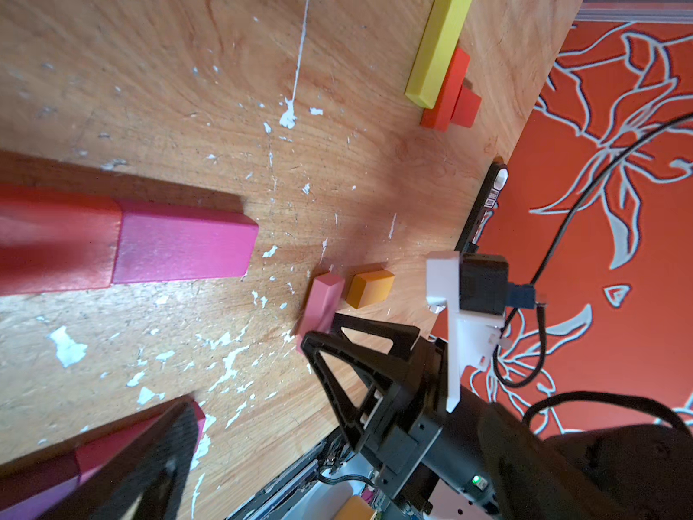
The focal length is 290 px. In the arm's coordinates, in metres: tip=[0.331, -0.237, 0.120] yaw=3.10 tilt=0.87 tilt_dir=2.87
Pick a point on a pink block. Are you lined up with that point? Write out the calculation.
Pink block: at (177, 242)
Where the gripper would land if lowered straight down: (187, 275)
Gap right in the image: about -0.003 m
Gap up in the image: about 0.028 m
Image right, in the arm's axes = (cos(yaw), sin(yaw)) = (cos(3.10), sin(3.10)) = (-0.999, 0.042)
Image up, in the arm's axes = (-sin(yaw), cos(yaw)) = (-0.042, -0.999)
Move = gap right * image right + gap up * image up = -0.003 * (-0.999, 0.042) + 0.028 * (-0.042, -0.999) = (0.002, -0.028) m
Target = tip + move = (0.331, -0.237) + (0.002, -0.028) = (0.333, -0.265) m
Length of the move = sqrt(0.002^2 + (-0.028)^2) = 0.028 m
Lined up (within 0.02 m)? 0.028 >= 0.02, so no
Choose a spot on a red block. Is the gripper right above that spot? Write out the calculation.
Red block: at (4, 239)
Where the gripper would land if lowered straight down: (187, 275)
Gap right in the image: about -0.045 m
Gap up in the image: about 0.050 m
Image right, in the arm's axes = (cos(yaw), sin(yaw)) = (cos(3.10), sin(3.10)) = (-0.999, 0.042)
Image up, in the arm's axes = (-sin(yaw), cos(yaw)) = (-0.042, -0.999)
Move = gap right * image right + gap up * image up = -0.045 * (-0.999, 0.042) + 0.050 * (-0.042, -0.999) = (0.043, -0.052) m
Target = tip + move = (0.331, -0.237) + (0.043, -0.052) = (0.374, -0.289) m
Length of the move = sqrt(0.043^2 + (-0.052)^2) = 0.067 m
Lined up (within 0.02 m)? 0.067 >= 0.02, so no
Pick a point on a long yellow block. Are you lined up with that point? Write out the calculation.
Long yellow block: at (434, 69)
Where the gripper would land if lowered straight down: (187, 275)
Gap right in the image: about 0.200 m
Gap up in the image: about 0.069 m
Image right, in the arm's axes = (cos(yaw), sin(yaw)) = (cos(3.10), sin(3.10)) = (-0.999, 0.042)
Image up, in the arm's axes = (-sin(yaw), cos(yaw)) = (-0.042, -0.999)
Move = gap right * image right + gap up * image up = 0.200 * (-0.999, 0.042) + 0.069 * (-0.042, -0.999) = (-0.203, -0.061) m
Target = tip + move = (0.331, -0.237) + (-0.203, -0.061) = (0.128, -0.298) m
Length of the move = sqrt((-0.203)^2 + (-0.061)^2) = 0.212 m
Lined up (within 0.02 m)? 0.212 >= 0.02, so no
